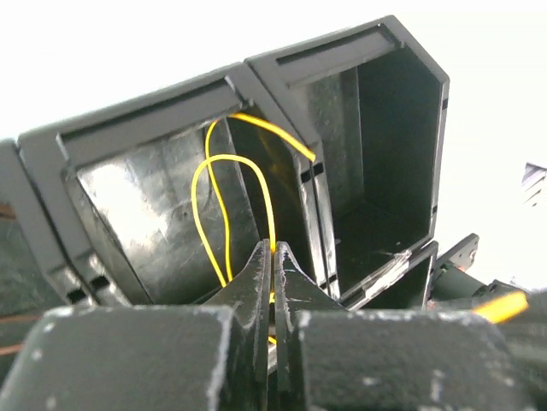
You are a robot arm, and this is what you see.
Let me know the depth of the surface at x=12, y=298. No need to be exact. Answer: 20 cm.
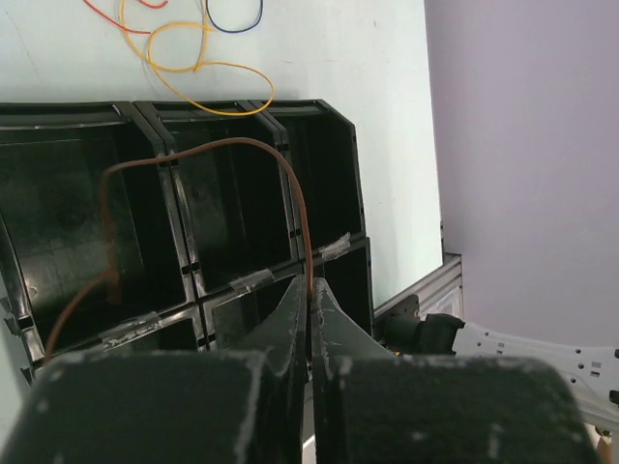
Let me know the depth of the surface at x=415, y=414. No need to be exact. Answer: 3 cm.
